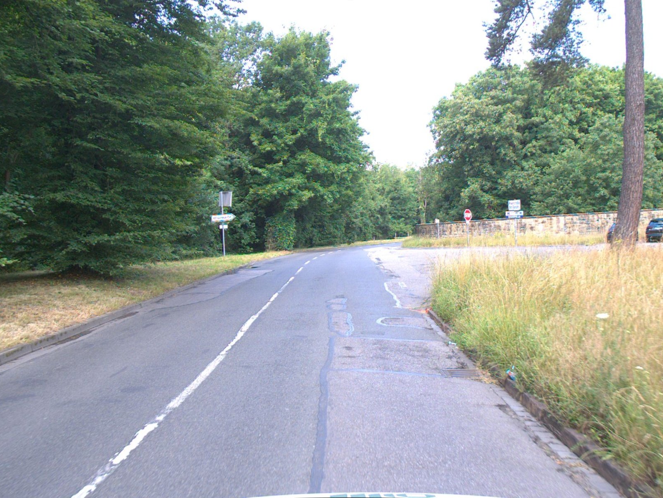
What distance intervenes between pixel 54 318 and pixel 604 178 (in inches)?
2400

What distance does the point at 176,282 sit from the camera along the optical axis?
21.5 meters

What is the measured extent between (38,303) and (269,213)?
178 ft

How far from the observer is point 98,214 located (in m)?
20.4

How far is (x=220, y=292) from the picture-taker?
18.1m

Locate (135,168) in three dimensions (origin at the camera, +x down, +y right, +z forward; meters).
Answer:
(-2.59, -6.64, 22.85)

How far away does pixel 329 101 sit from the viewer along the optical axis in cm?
5503

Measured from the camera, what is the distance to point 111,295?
55.7 ft

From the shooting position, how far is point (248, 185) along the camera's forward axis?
56.4 metres

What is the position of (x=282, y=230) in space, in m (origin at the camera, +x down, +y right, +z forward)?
(-1.41, -4.06, 55.34)

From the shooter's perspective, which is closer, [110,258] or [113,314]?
[113,314]

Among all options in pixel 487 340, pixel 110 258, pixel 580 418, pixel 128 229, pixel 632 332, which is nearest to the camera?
pixel 632 332

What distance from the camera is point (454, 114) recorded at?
7789 cm

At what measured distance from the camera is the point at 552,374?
578 centimetres

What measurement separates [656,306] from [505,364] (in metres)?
1.82

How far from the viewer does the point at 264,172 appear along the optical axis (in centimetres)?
5255

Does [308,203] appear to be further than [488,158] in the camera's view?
No

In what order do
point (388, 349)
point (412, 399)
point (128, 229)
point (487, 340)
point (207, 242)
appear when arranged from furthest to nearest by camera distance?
point (207, 242) → point (128, 229) → point (388, 349) → point (487, 340) → point (412, 399)

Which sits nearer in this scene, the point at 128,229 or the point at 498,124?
the point at 128,229

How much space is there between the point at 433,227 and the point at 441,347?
5888 cm

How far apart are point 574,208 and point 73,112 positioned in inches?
2211

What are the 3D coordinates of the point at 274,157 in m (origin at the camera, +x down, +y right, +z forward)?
(-7.31, -4.82, 56.50)

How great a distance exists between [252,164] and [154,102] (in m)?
34.2
